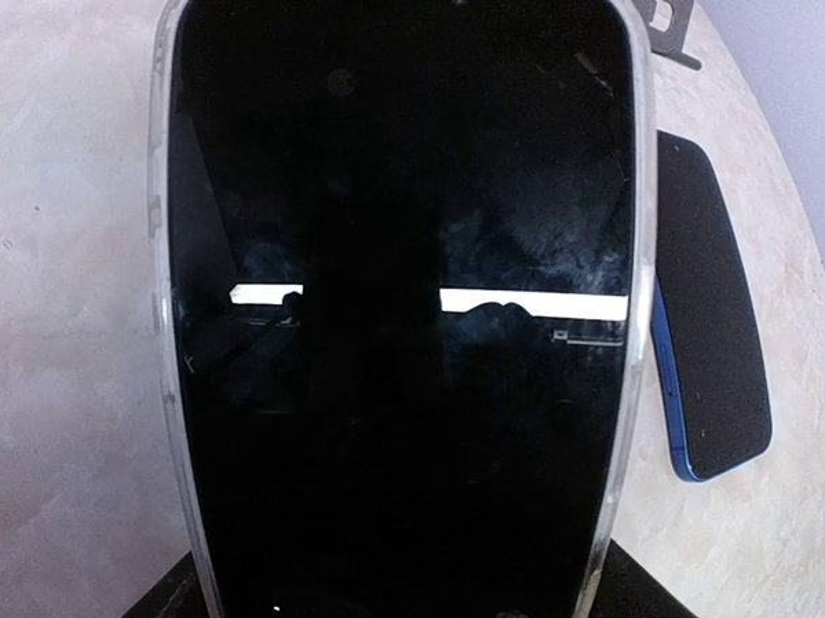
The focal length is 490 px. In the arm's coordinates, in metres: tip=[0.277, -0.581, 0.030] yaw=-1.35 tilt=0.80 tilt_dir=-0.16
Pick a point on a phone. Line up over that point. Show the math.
Phone: pixel (705, 336)
Going straight down, the gripper lands at: (400, 571)
Gap right in the picture ≈ 0.133 m
Gap up in the picture ≈ 0.063 m
Picture right, in the arm's axes = (cos(yaw), sin(yaw)) = (cos(-1.35), sin(-1.35)) = (0.219, -0.976)
Picture up, in the arm's axes = (-sin(yaw), cos(yaw)) = (0.976, 0.219)
Move = gap right × picture right + gap up × picture up = 0.133 × (0.219, -0.976) + 0.063 × (0.976, 0.219) = (0.091, -0.116) m
New position = tip + move = (0.277, -0.581) + (0.091, -0.116) = (0.368, -0.697) m
Distance to move = √(0.091² + (-0.116)²) = 0.147 m
Lined up to begin with (within 0.02 m)? 0.147 ≥ 0.02, so no
